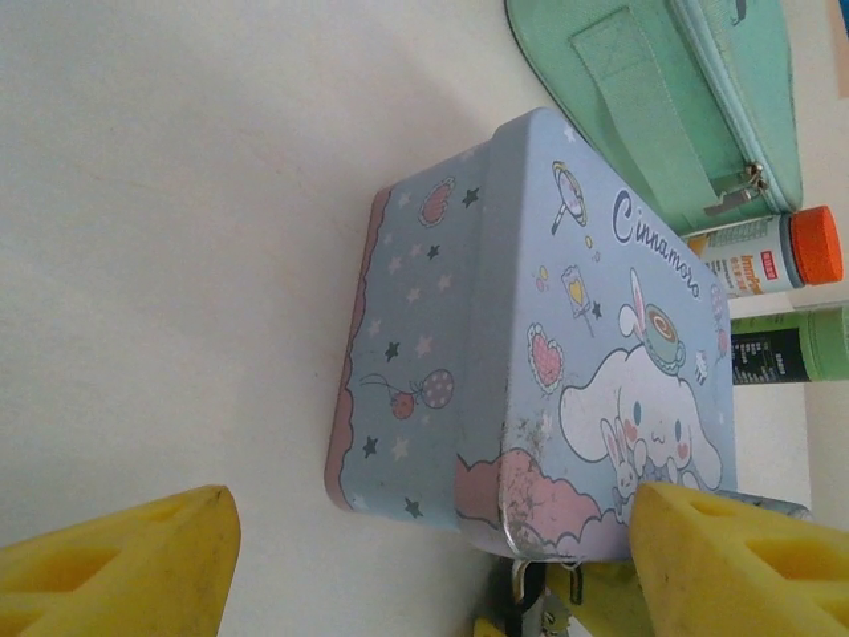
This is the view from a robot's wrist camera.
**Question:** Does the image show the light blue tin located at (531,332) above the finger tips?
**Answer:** yes

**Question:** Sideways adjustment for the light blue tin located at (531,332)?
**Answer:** right: 2.6 cm

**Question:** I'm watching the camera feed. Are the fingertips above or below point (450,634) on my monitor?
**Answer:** above

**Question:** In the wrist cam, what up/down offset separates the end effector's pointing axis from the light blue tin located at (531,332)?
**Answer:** up: 0.9 cm

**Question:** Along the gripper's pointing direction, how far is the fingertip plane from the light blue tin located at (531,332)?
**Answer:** 5.3 cm

